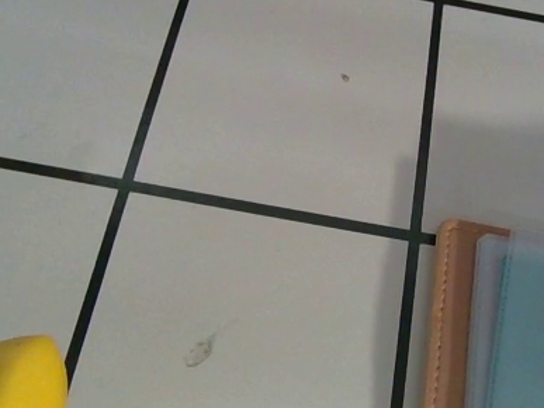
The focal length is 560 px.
> Is the tile at column 24, row 54 right of the gripper or left of it?
[A] left
[B] right
[A]
> Going 7 in along the direction the fingers point: short of the tile at column 24, row 54 still?
[A] Yes
[B] No
[B]
